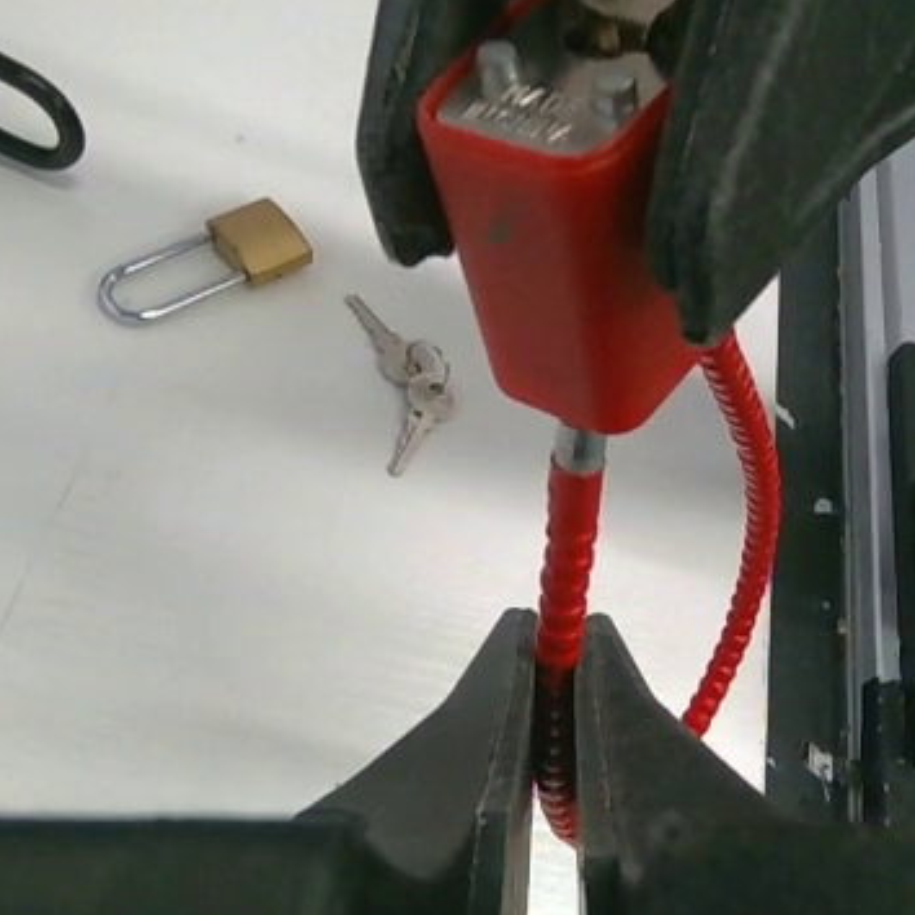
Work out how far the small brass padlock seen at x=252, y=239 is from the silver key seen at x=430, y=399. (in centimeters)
Estimated: 8.6 cm.

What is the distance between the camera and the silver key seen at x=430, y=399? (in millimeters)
I'd say 362 mm.

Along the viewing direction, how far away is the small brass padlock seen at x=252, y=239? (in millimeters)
That's 361 mm.

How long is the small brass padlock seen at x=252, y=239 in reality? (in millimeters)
I'd say 74 mm.

